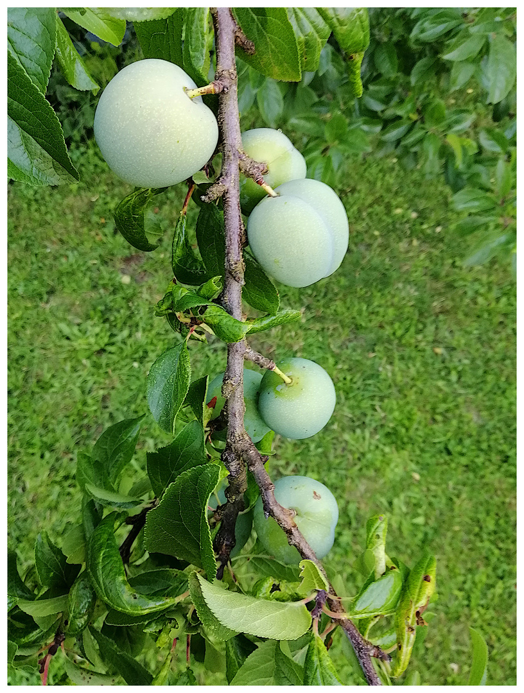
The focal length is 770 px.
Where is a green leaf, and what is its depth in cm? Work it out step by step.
Pixel: (34, 133)
Endpoints: (9, 52), (49, 183)
Apparent size = √((49 − 9)² + (183 − 52)²) = 137 px
Actual size ≈ 4.7 cm
Distance from the camera = focal length × actual size ÷ apparent size = 770 × 4.7 ÷ 137 = 26.4 cm
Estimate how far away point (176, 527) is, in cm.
28.6
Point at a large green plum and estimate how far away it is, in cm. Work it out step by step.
Pixel: (154, 126)
Endpoints: (128, 66), (179, 182)
Apparent size = √((179 − 128)² + (182 − 66)²) = 127 px
Actual size ≈ 4.2 cm
Distance from the camera = focal length × actual size ÷ apparent size = 770 × 4.2 ÷ 127 = 25.5 cm
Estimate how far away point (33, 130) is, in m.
0.261
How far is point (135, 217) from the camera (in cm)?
30.7
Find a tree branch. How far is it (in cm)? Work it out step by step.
Pixel: (235, 352)
Endpoints: (216, 8), (372, 682)
Apparent size = √((372 − 216)² + (682 − 8)²) = 692 px
Actual size ≈ 25.2 cm
Distance from the camera = focal length × actual size ÷ apparent size = 770 × 25.2 ÷ 692 = 28.0 cm
